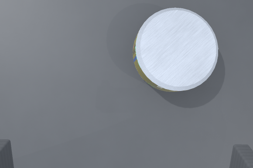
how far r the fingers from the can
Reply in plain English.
I estimate 6.3in.
